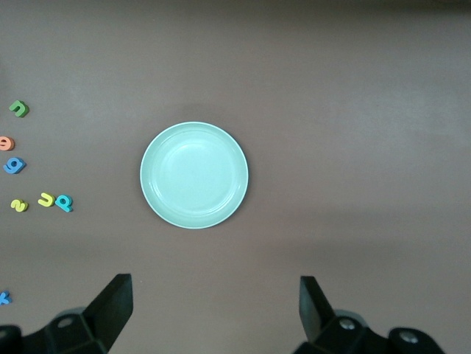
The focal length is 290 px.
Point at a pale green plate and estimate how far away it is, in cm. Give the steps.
Pixel: (193, 174)
Edges: (140, 175), (249, 175)
Size in the image = 249 - 140 = 109 px
Physical size ~ 20.2 cm
Distance from the camera = focal length * physical size / size in the image = 290 * 20.2 / 109 = 53.7 cm
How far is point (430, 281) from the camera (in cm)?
58.8
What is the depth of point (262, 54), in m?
0.532
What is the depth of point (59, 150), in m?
0.538
